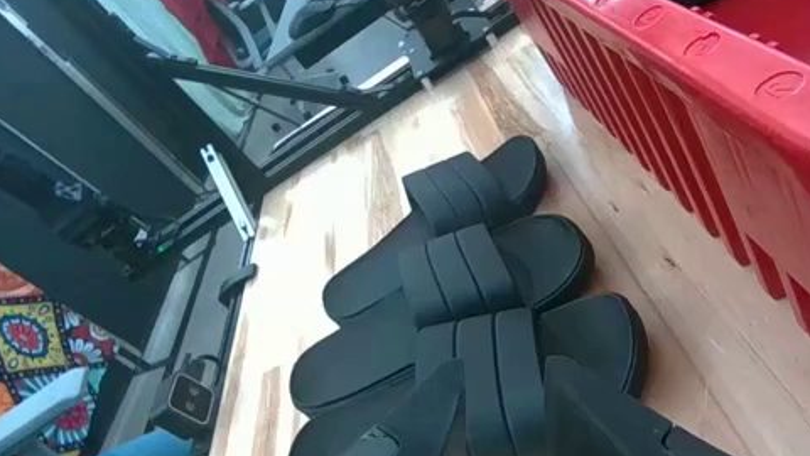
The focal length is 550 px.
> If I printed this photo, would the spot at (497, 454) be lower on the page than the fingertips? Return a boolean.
True
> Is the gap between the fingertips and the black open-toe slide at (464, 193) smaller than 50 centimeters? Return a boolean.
True
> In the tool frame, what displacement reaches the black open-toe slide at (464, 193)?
Left 0.2 centimeters / down 3.5 centimeters / forward 35.2 centimeters
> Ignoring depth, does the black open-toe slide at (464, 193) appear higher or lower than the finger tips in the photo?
Higher
